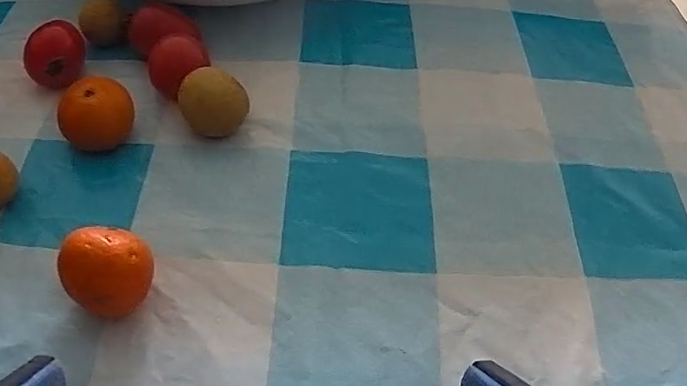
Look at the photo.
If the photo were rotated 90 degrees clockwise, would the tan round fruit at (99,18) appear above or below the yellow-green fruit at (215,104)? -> Above
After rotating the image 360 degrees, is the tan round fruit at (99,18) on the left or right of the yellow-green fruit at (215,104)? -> Left
